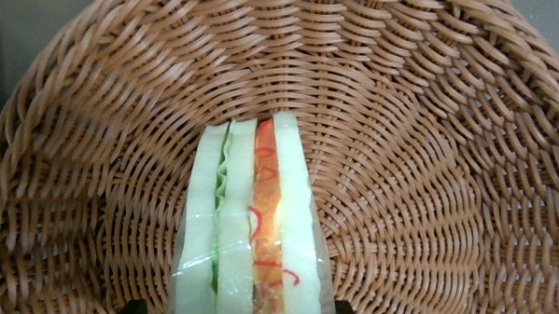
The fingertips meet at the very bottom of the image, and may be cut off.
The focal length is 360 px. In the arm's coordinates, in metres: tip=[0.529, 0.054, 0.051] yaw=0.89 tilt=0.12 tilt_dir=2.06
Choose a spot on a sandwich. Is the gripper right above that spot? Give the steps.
Sandwich: pixel (248, 293)
Where the gripper would land: (241, 310)
Error right in the picture ≈ 0.004 m
Error up in the picture ≈ 0.022 m
Picture right, in the arm's axes = (cos(yaw), sin(yaw)) = (cos(0.89), sin(0.89)) = (0.629, 0.777)
Picture up, in the arm's axes = (-sin(yaw), cos(yaw)) = (-0.777, 0.629)
Move = error right × picture right + error up × picture up = 0.004 × (0.629, 0.777) + 0.022 × (-0.777, 0.629) = (-0.015, 0.017) m
Target = tip + move = (0.529, 0.054) + (-0.015, 0.017) = (0.514, 0.071) m
Distance to move = √((-0.015)² + 0.017²) = 0.023 m
Lined up (within 0.02 m)? 0.023 ≥ 0.02, so no
